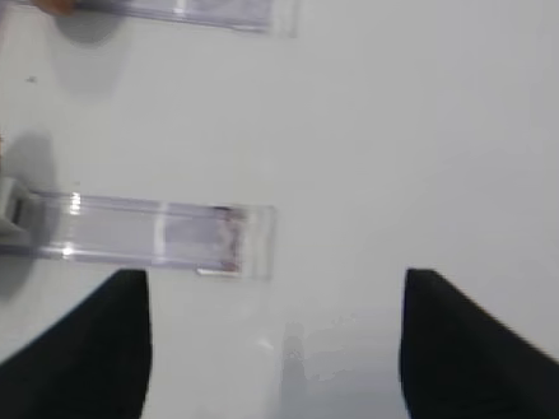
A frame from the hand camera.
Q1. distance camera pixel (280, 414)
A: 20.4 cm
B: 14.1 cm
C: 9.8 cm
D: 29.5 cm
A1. D

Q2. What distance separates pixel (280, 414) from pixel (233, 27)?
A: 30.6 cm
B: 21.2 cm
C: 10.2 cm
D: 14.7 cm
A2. B

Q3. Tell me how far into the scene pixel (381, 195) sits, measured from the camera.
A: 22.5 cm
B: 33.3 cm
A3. B

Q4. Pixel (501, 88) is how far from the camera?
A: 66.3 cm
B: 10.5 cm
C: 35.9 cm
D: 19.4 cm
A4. C

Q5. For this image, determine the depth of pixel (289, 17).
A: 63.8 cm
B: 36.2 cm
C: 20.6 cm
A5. B

